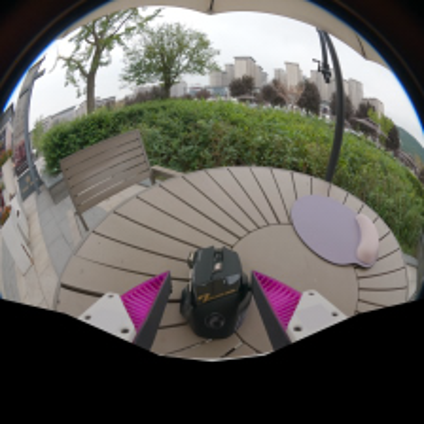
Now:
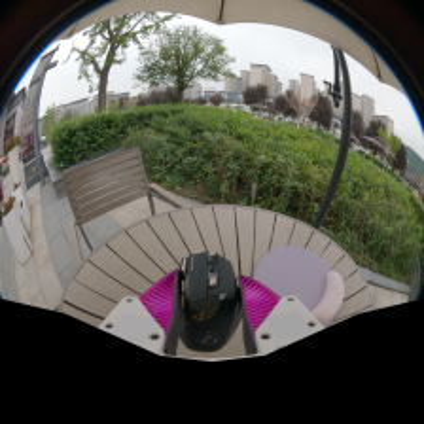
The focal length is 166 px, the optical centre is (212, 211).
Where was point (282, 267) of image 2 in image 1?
[316, 212]
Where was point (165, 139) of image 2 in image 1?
[159, 131]
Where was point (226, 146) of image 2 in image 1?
[221, 131]
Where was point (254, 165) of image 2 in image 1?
[252, 146]
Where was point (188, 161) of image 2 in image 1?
[184, 151]
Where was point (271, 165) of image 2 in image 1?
[269, 145]
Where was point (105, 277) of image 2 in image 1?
[115, 245]
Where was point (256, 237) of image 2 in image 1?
[280, 189]
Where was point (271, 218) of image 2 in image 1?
[288, 175]
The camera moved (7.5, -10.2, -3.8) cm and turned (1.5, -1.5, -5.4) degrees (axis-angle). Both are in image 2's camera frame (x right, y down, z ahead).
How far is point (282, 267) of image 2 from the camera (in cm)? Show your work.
Match in image 1: (316, 212)
Lens distortion: too large to triangulate
Estimated depth ≈ 35.8 cm
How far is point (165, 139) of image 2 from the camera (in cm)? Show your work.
Match in image 1: (159, 131)
Lens distortion: too large to triangulate
Estimated depth ≈ 216.0 cm
